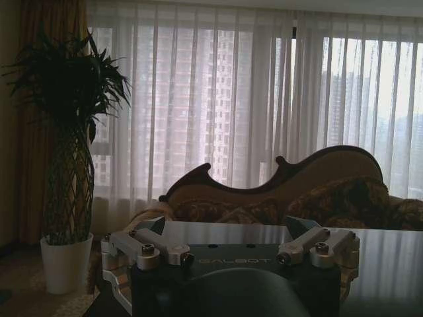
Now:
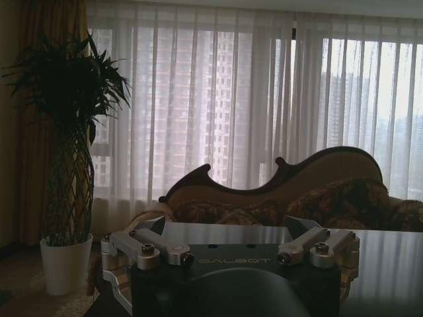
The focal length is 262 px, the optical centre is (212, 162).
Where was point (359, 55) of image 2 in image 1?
[360, 54]
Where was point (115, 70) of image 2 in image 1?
[116, 69]
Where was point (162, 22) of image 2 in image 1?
[163, 21]
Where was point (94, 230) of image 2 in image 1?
[94, 228]
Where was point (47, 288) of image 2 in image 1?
[48, 287]
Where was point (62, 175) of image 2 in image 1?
[62, 174]
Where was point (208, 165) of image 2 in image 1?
[208, 164]
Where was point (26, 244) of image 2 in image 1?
[27, 242]
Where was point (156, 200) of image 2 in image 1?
[156, 199]
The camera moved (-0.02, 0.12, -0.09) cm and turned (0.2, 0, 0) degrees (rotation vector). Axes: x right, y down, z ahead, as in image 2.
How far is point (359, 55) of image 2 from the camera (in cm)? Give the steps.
In image 1: (360, 54)
Lens distortion: small
With the camera's turn undone = (360, 54) rotated by (-0.2, 0, 0) degrees = (360, 55)
Disparity in x = 360 - 359 = 1 px, too small to triangulate
Depth ≈ 254.4 cm
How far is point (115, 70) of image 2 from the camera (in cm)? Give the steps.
In image 1: (116, 69)
Lens distortion: small
With the camera's turn undone = (116, 69) rotated by (-0.2, 0, 0) degrees = (116, 70)
Disparity in x = 116 - 115 = 1 px, too small to triangulate
Depth ≈ 178.5 cm
